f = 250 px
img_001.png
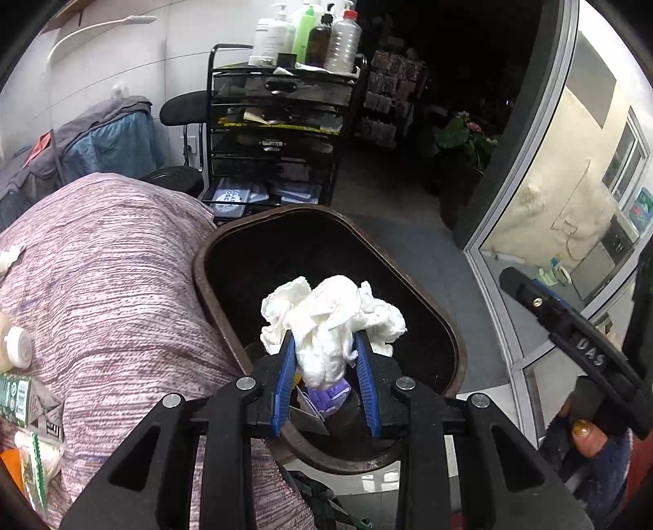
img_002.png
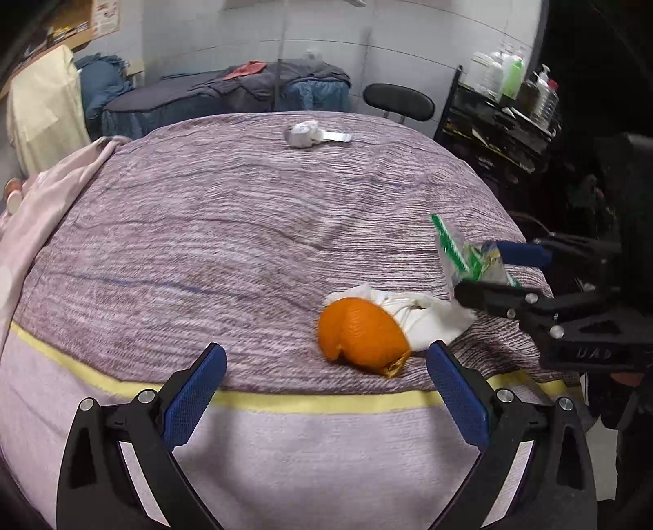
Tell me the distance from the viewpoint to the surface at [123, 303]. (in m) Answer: Estimated at 0.145 m.
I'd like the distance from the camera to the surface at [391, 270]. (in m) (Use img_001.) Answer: 0.292 m or so.
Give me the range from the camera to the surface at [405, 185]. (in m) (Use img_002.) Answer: Estimated at 0.264 m.
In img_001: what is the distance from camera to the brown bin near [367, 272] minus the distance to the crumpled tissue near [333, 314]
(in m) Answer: Something like 0.216 m.
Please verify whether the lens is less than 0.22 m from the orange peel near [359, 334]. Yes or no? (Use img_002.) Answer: yes
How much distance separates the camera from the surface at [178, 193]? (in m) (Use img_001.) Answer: Roughly 0.325 m.
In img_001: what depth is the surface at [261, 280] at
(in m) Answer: That's 0.368 m.
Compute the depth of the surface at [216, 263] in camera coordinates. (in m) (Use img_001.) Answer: Somewhere near 0.266 m.
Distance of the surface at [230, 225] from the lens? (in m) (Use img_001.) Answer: 0.279 m from the camera.
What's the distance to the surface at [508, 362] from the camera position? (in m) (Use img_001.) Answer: The surface at [508, 362] sits about 0.928 m away.
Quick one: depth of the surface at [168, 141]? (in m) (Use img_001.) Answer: Maybe 0.887 m.
